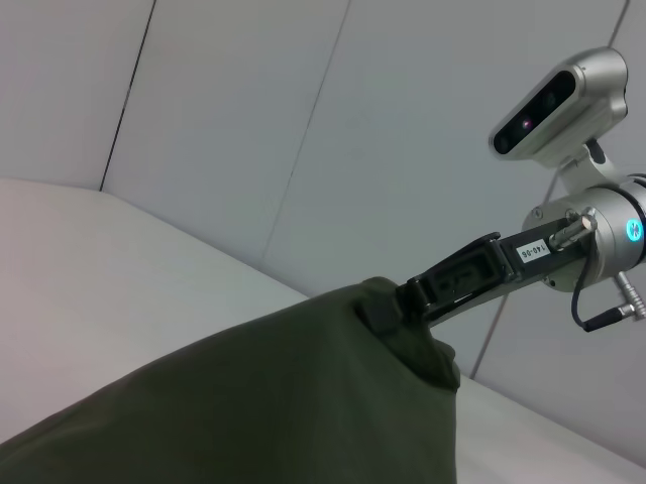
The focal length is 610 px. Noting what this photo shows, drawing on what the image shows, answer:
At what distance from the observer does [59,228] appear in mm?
859

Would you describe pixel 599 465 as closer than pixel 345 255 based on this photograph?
Yes

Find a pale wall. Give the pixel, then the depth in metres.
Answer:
(252,120), 1.055 metres

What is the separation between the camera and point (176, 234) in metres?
1.08

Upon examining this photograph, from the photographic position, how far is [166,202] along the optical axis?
1.14 meters

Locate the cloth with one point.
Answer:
[252,403]

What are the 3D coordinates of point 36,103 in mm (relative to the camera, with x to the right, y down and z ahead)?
(-464, -238, 1032)

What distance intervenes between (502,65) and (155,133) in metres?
0.63

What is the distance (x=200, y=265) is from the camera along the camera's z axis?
0.93 m

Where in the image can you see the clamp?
(388, 303)

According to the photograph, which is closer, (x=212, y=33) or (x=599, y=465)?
(x=599, y=465)

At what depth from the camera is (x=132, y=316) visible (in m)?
0.64

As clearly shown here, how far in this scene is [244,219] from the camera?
1062 millimetres

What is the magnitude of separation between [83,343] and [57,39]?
0.68m

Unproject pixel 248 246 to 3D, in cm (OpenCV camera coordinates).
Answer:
(-11.6, 0.0, 105.8)

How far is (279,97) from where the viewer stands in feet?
3.38

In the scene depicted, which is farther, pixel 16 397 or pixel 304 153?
pixel 304 153

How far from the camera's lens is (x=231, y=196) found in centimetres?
107.5

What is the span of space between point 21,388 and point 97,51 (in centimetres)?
80.9

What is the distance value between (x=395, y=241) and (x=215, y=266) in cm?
27.9
